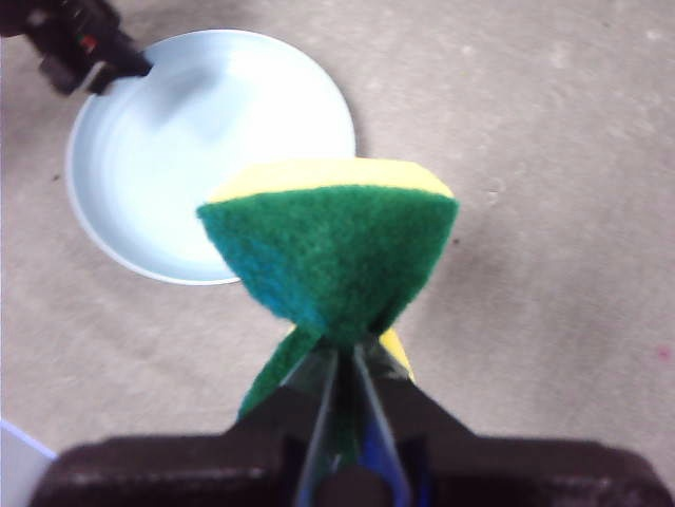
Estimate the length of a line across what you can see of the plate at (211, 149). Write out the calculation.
True size: about 20.3 cm
Edge pixels: (104, 252), (295, 47)
Size in pixels = sqrt((295 - 104)^2 + (252 - 47)^2) = 280 px
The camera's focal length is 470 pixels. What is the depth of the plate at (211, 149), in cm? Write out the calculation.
Depth = focal length * true size / size in pixels = 470 * 20.3 / 280 = 34.1 cm
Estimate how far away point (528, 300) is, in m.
0.338
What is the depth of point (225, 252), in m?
0.132
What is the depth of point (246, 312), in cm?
33.4
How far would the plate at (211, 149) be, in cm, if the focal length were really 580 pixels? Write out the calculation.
Depth = focal length * true size / size in pixels = 580 * 20.3 / 280 = 42.0 cm
